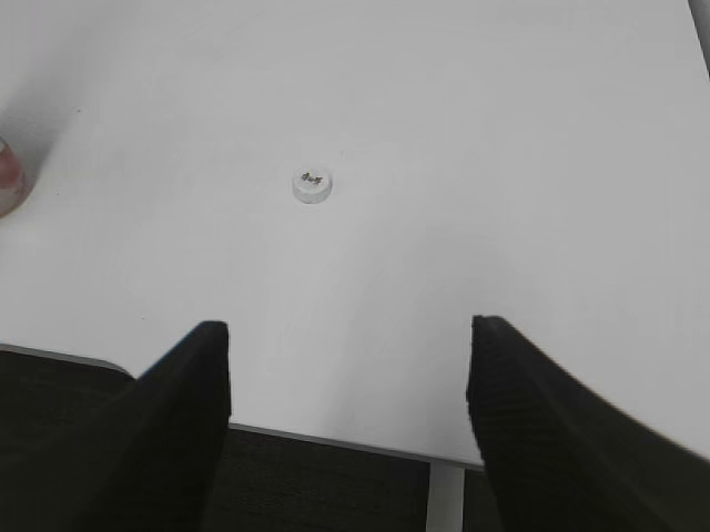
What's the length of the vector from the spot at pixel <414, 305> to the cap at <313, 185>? 122 millimeters or so.
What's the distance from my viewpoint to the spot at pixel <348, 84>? I'd say 497 millimeters.
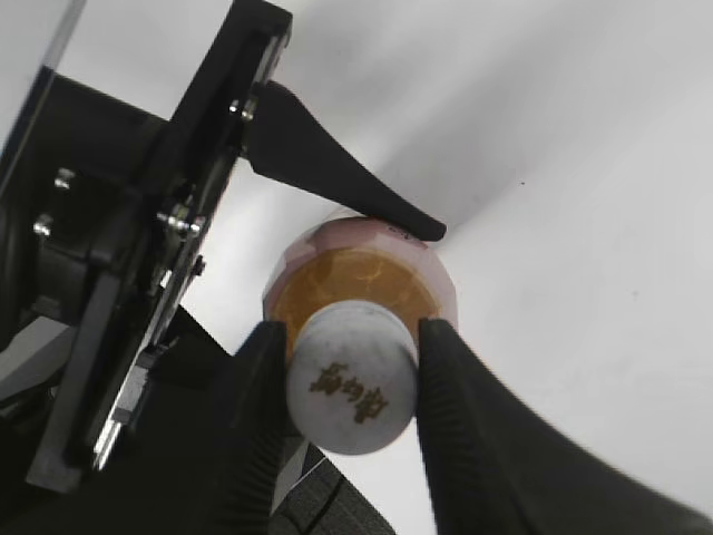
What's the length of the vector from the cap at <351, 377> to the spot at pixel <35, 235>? 88 millimeters or so.
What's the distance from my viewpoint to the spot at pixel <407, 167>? I'd say 330 millimeters.
